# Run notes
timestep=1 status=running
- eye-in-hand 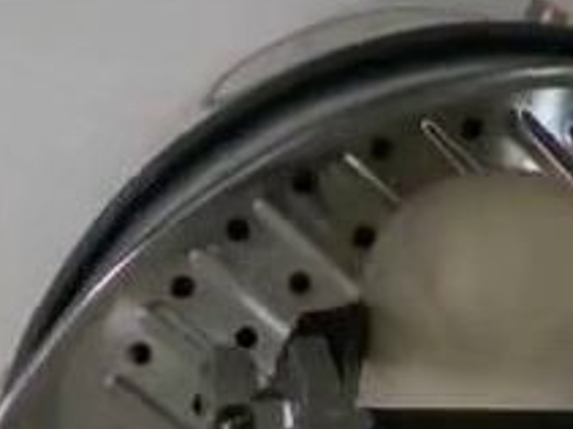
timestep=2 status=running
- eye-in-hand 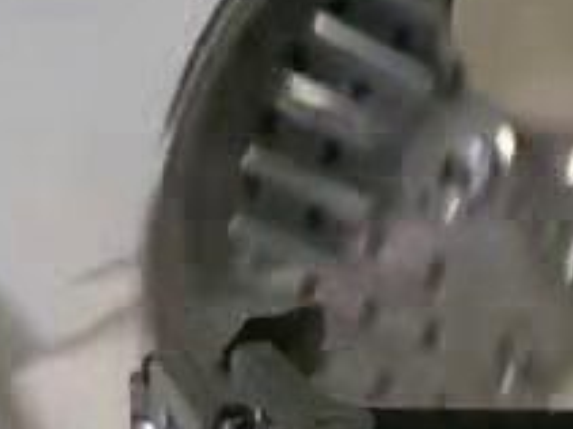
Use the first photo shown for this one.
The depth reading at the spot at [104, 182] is 41.3 centimetres.
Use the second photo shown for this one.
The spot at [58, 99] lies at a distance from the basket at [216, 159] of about 17.7 centimetres.
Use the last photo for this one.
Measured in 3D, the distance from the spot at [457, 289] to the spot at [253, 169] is 8.7 centimetres.
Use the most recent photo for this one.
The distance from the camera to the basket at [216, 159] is 29.7 centimetres.
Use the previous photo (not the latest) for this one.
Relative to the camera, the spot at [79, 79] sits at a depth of 40.0 centimetres.
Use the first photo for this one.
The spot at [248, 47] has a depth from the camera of 40.1 centimetres.
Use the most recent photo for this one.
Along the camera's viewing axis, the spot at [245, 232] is 31.6 centimetres out.
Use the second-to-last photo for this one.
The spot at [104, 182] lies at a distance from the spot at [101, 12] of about 7.5 centimetres.
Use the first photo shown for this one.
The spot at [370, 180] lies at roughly 26.7 centimetres from the camera.
